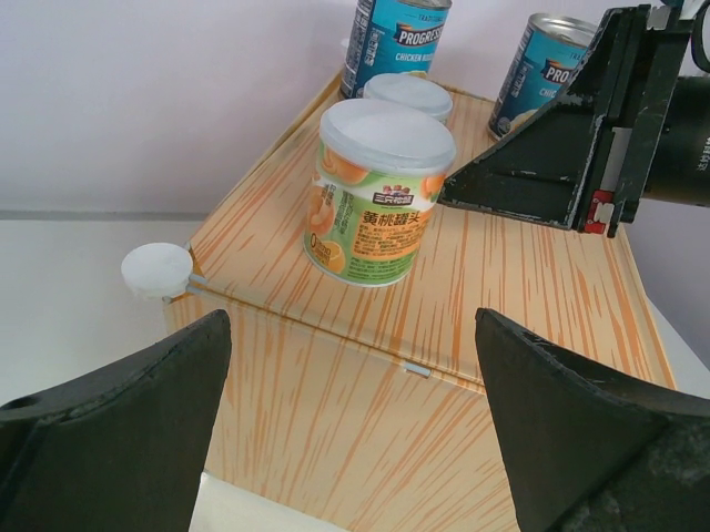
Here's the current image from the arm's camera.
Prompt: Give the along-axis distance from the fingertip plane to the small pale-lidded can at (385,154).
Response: 9.9cm.

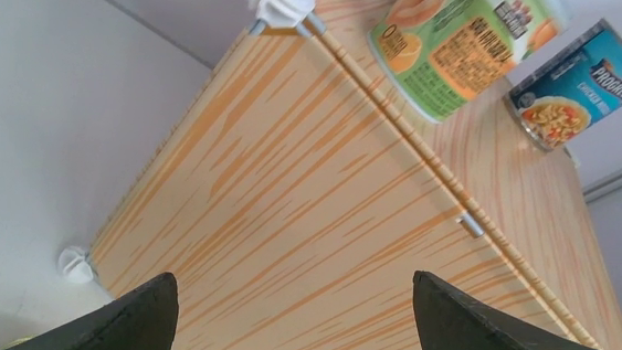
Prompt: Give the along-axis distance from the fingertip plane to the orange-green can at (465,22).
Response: 14.1cm.

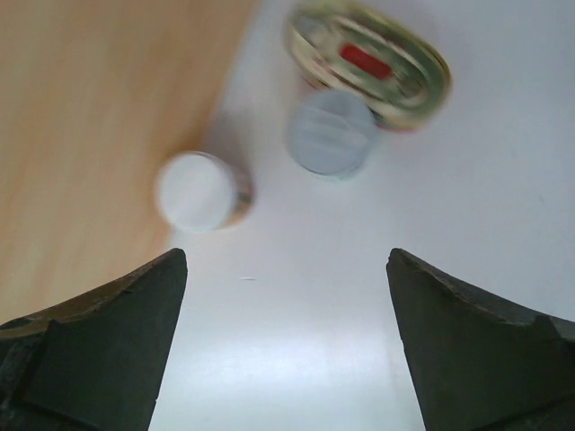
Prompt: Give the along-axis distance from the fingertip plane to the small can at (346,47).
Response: 21.3cm.

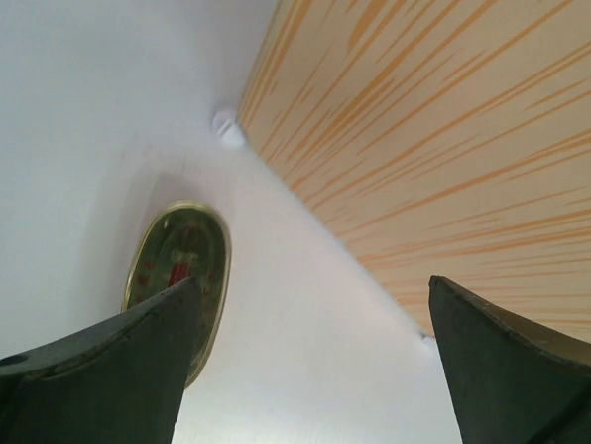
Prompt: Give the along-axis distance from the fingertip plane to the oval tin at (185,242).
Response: 10.7cm.

